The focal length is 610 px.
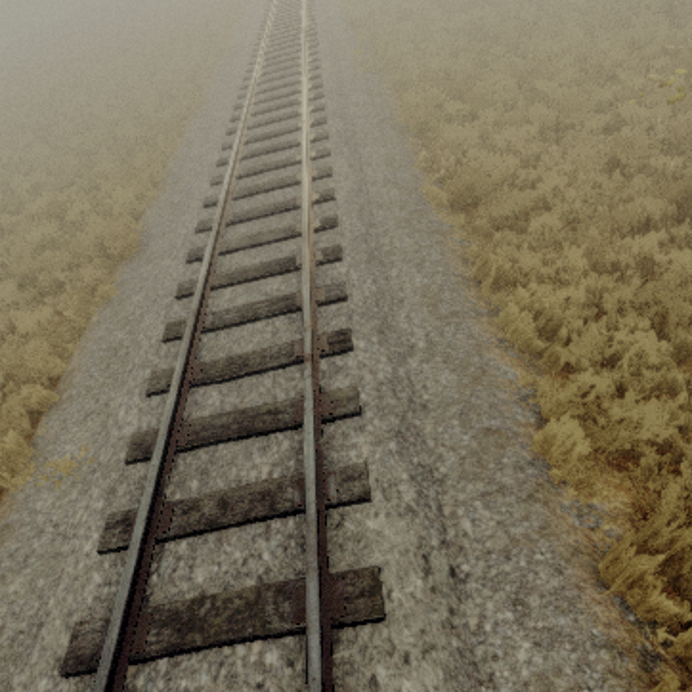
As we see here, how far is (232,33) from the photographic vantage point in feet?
93.9

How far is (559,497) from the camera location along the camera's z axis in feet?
16.9

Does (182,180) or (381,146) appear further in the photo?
(182,180)

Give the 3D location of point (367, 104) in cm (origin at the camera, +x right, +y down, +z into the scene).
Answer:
(52, -583, 1492)

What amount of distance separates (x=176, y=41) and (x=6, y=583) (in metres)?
32.4

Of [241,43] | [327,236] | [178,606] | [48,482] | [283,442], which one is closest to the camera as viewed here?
[178,606]

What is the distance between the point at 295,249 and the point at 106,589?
563 cm

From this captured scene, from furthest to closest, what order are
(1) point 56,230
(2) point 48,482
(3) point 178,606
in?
1. (1) point 56,230
2. (2) point 48,482
3. (3) point 178,606

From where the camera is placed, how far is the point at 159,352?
25.8ft

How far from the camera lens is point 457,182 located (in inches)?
388

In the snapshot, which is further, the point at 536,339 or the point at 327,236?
the point at 327,236

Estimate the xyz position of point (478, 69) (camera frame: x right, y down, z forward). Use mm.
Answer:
(3362, -7001, 15739)

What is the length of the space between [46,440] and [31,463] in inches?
17.0

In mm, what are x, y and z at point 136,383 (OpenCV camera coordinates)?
(-2571, 462, 7458)

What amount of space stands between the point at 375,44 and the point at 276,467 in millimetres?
18456

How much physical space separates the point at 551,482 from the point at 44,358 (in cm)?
702

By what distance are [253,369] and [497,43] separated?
1450 centimetres

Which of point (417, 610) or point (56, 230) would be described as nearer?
point (417, 610)

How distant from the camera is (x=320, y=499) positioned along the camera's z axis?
5.25m

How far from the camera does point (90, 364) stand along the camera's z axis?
8.33 metres

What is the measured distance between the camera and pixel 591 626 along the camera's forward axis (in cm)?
418

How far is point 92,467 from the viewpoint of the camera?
6542 mm

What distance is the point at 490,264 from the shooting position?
8.16 meters
